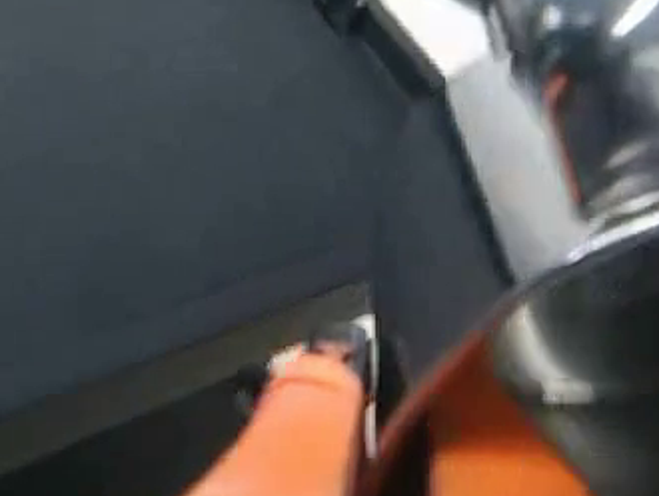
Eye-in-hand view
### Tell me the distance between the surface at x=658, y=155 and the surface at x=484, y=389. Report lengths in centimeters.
3

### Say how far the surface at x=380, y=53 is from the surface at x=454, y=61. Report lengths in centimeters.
32

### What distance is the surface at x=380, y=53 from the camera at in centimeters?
26

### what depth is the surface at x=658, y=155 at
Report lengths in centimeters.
9

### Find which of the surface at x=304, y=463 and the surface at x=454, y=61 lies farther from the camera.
surface at x=454, y=61

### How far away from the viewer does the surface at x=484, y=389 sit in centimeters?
10

